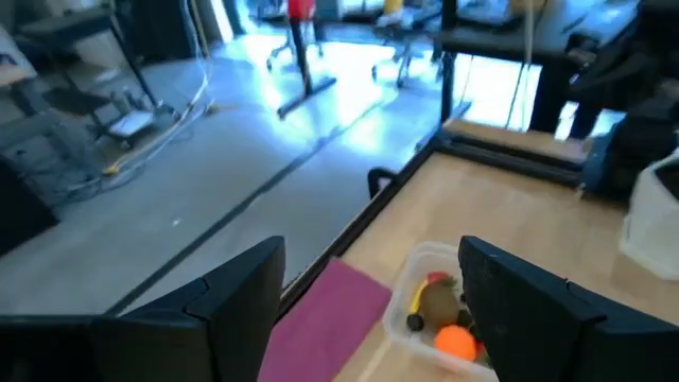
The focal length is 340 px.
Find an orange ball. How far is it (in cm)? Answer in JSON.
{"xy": [453, 340], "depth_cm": 43.5}
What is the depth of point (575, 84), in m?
0.417
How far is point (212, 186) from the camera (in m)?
2.476
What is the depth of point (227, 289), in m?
0.069
